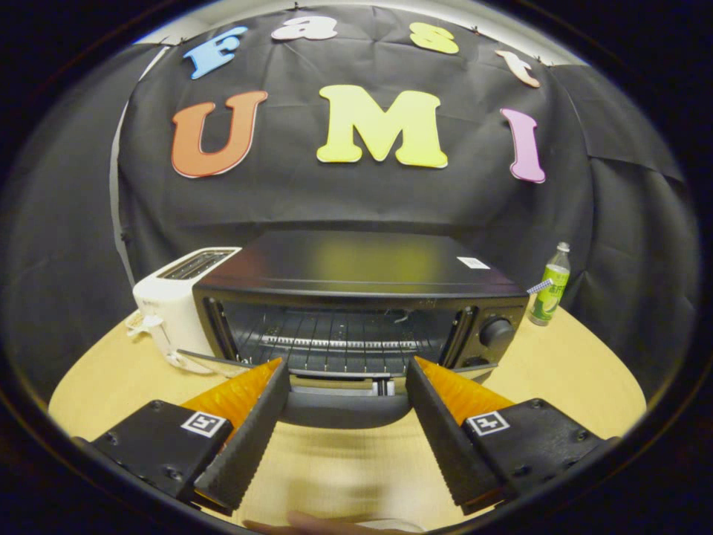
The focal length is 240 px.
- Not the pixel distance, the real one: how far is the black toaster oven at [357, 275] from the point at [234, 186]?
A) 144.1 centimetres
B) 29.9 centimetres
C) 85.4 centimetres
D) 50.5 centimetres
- D
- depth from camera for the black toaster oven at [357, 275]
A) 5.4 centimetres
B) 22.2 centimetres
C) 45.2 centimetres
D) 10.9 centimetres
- B
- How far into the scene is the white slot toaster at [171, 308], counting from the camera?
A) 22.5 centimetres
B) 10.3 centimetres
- A
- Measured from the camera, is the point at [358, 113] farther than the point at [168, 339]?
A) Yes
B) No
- A
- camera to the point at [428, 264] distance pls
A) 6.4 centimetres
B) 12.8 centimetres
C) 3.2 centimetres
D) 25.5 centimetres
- D
